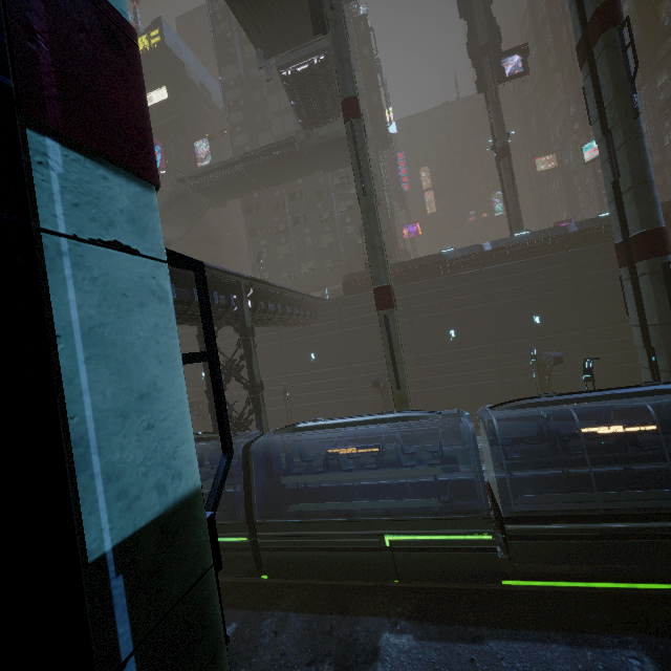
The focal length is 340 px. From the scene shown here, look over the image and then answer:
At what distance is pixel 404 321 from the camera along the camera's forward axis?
91.9 feet

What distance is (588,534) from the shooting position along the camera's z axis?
9.35 metres

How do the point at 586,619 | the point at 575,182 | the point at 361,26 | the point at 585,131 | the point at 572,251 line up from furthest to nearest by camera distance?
the point at 575,182
the point at 585,131
the point at 361,26
the point at 572,251
the point at 586,619

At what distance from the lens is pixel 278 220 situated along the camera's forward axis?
4319 centimetres

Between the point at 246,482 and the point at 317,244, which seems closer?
the point at 246,482

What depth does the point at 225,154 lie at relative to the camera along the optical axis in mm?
57656

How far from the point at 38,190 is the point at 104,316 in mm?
620

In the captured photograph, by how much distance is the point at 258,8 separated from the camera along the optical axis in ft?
68.1

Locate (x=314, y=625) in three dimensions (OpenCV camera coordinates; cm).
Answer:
(-71, 955, 1105)

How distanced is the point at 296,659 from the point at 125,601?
38.7ft

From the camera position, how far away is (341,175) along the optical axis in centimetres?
3941

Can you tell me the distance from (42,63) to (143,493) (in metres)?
2.19

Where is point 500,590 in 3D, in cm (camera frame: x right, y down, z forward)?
(542, 838, 1101)

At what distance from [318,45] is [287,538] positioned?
31.1 meters

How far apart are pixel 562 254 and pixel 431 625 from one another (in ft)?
82.1

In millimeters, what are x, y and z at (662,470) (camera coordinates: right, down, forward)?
(10708, 4417, 11000)

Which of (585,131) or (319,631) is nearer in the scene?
(319,631)

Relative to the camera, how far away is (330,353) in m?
30.0

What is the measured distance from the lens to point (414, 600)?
11.4 m

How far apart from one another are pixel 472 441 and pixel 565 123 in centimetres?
7009

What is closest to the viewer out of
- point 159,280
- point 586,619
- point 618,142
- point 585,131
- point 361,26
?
point 159,280

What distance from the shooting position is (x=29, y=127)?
154 cm

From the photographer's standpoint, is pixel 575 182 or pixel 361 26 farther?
pixel 575 182
